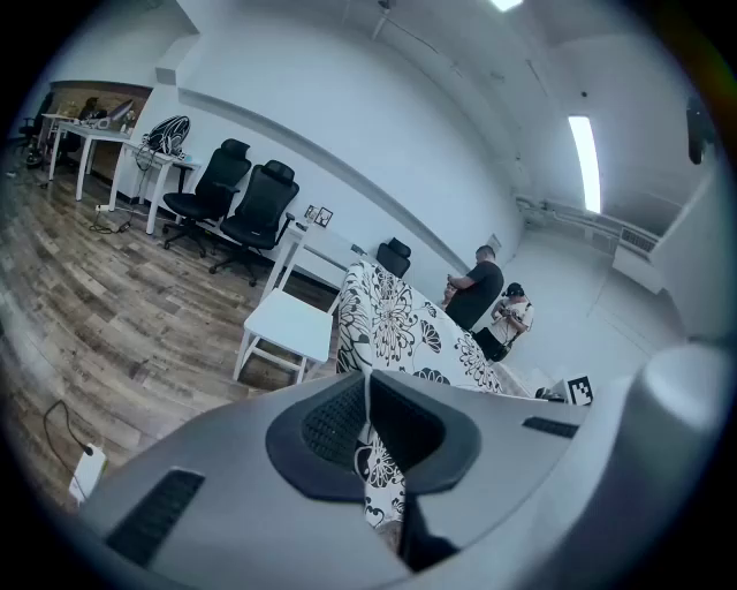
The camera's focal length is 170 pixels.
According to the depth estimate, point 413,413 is 69 mm from the camera.
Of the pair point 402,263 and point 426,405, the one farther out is point 402,263.
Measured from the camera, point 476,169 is 1188 mm away.
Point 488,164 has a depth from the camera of 1141 mm.
